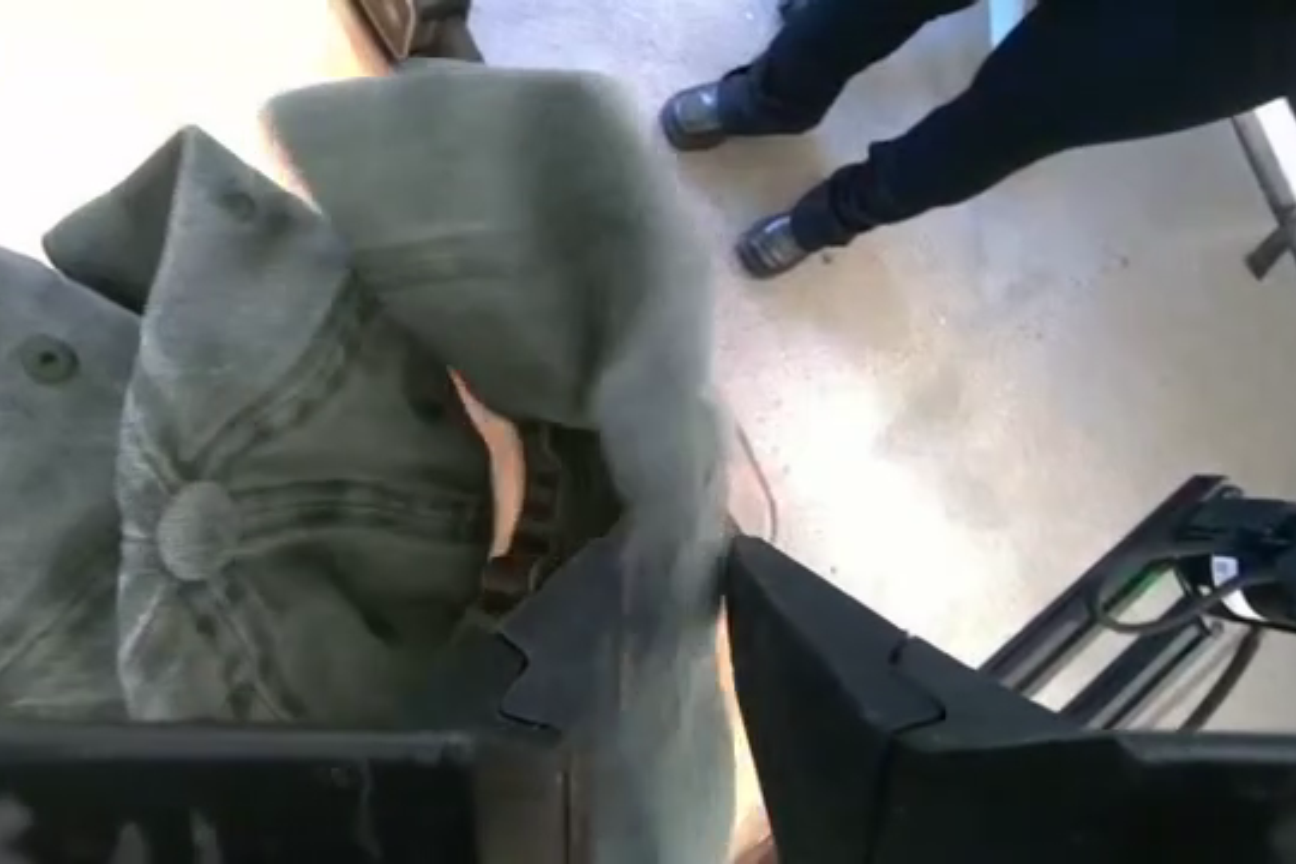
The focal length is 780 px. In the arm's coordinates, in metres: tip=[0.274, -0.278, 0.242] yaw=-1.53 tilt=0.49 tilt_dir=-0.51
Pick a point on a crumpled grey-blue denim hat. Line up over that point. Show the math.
Crumpled grey-blue denim hat: pixel (243, 481)
Spot straight below the gripper: (485, 517)
Offset right in the image ≈ -0.066 m
Offset up in the image ≈ 0.014 m
Image right, in the arm's axes = (cos(yaw), sin(yaw)) = (cos(-1.53), sin(-1.53)) = (0.041, -0.999)
Image up, in the arm's axes = (-sin(yaw), cos(yaw)) = (0.999, 0.041)
Move = offset right · image right + offset up · image up = -0.066 · (0.041, -0.999) + 0.014 · (0.999, 0.041) = (0.011, 0.067) m
New position = tip + move = (0.274, -0.278) + (0.011, 0.067) = (0.285, -0.211) m
Distance to move = √(0.011² + 0.067²) = 0.068 m
Lined up before moving (within 0.02 m)? 0.068 ≥ 0.02, so no
